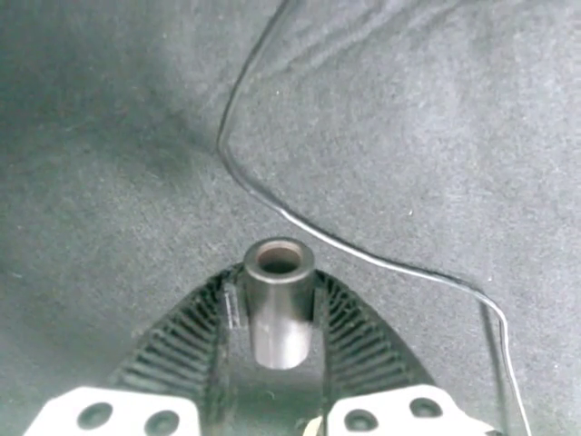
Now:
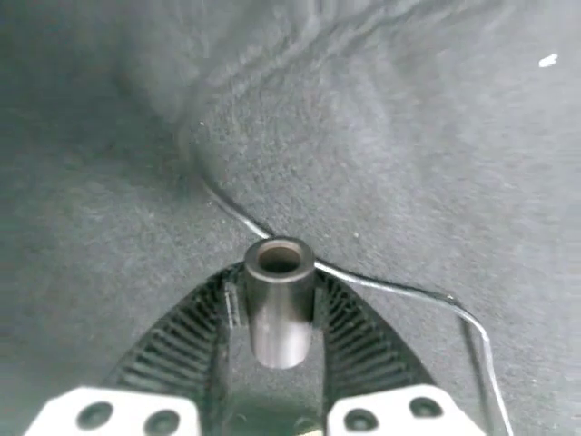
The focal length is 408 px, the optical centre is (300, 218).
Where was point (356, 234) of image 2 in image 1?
[410, 212]
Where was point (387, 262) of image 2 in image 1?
[435, 242]
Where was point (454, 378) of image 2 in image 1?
[481, 361]
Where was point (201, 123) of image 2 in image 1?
[277, 91]
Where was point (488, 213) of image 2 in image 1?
[538, 196]
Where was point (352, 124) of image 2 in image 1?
[423, 101]
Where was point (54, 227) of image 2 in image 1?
[111, 191]
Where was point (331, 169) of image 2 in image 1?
[395, 145]
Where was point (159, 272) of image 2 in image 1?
[209, 242]
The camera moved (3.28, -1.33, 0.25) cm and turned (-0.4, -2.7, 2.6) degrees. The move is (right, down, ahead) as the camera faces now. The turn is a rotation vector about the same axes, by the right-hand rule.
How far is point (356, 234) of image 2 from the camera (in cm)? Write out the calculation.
Same point in image 1: (410, 212)
Lens distortion: small
With the camera's turn undone = (410, 212) rotated by (0.4, 2.7, -2.6) degrees = (430, 204)
Shift in x = 430 − 356 = 74 px
Pixels from centre = 430 − 300 = 130 px
Depth = (focal length × move right − pixels from centre × move ahead) / shift = (408 × 3.28 − 130 × 0.25) / 74 = (1338.24 − 32.5) / 74 = 1305.74 / 74 = 17.6 cm
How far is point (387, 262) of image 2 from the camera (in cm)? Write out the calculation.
Same point in image 1: (435, 242)
Lens distortion: small
With the camera's turn undone = (435, 242) rotated by (0.4, 2.7, -2.6) degrees = (458, 233)
Shift in x = 458 − 387 = 71 px
Pixels from centre = 458 − 300 = 158 px
Depth = (focal length × move right − pixels from centre × move ahead) / shift = (408 × 3.28 − 158 × 0.25) / 71 = (1338.24 − 39.5) / 71 = 1298.74 / 71 = 18.3 cm
